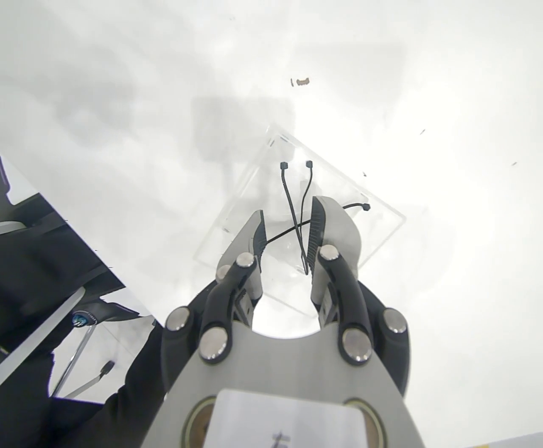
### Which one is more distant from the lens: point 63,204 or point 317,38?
point 63,204

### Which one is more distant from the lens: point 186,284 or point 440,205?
point 186,284

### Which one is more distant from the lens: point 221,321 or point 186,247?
point 186,247

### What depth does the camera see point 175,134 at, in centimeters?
13.2 centimeters

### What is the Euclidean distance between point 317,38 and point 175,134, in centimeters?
11.1 centimeters

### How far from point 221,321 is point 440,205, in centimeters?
17.4 centimeters

